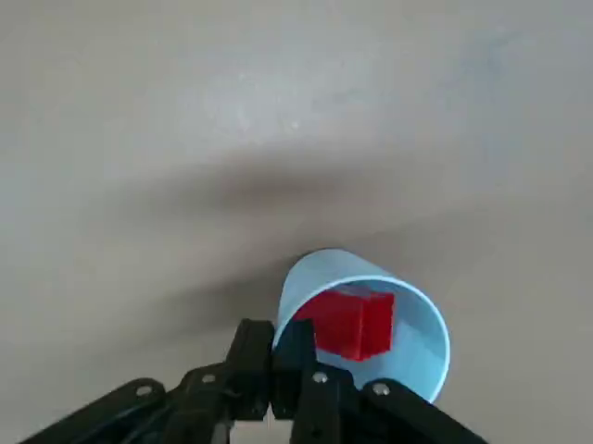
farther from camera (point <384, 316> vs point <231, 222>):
point <231, 222>
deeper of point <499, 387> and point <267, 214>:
point <499, 387>
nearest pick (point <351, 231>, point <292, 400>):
point <292, 400>
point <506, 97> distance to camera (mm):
212
